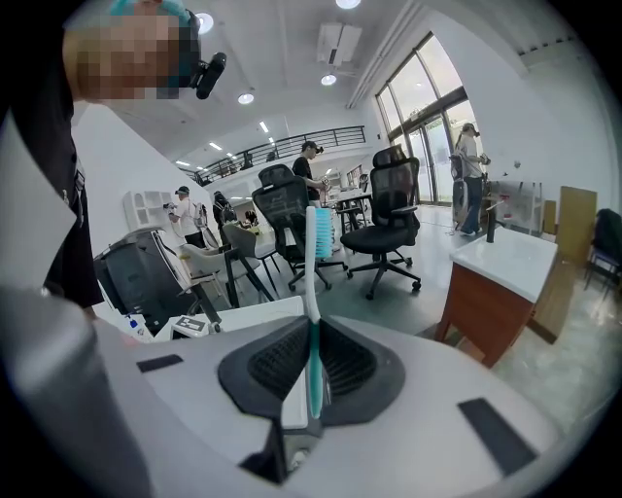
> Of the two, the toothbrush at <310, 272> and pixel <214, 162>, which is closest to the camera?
The toothbrush at <310, 272>
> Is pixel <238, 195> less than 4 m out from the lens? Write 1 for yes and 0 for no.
0
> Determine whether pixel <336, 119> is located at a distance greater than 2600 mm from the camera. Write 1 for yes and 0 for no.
1
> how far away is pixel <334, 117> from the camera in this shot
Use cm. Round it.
Approx. 480 cm
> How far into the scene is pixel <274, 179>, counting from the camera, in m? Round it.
Approx. 1.03 m
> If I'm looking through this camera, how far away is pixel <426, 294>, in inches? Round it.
Approx. 36 in
